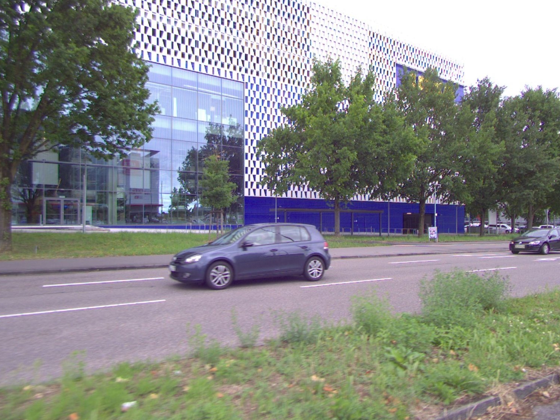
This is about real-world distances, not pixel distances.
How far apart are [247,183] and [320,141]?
1593cm

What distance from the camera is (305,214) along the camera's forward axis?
45.1 metres

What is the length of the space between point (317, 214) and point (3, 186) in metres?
34.4

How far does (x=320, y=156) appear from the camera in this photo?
27.2m

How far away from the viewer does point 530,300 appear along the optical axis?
5.99 meters

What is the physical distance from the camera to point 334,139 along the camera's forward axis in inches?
1197

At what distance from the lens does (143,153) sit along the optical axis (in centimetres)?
3490

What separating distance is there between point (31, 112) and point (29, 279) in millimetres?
12892

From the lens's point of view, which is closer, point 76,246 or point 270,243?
point 270,243

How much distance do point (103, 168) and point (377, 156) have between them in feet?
78.2

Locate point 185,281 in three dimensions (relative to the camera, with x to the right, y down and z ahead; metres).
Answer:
(-2.37, 1.72, 9.19)

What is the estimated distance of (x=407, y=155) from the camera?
27.4m

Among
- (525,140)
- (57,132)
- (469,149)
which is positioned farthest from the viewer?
(525,140)

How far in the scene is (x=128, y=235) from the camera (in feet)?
66.6

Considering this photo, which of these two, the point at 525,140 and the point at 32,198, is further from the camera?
the point at 525,140

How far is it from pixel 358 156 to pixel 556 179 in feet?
112

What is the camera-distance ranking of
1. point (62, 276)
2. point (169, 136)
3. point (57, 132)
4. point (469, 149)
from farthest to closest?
point (169, 136), point (469, 149), point (57, 132), point (62, 276)

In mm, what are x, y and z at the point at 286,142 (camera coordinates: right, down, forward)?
(538, -5336, 30115)

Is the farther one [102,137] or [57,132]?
[102,137]

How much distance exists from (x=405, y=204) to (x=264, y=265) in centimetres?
5054

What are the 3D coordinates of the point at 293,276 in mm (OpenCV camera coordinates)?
(364, 1712, 9789)

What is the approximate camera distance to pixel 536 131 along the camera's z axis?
4292 centimetres

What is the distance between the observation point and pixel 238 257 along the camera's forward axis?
8364 millimetres
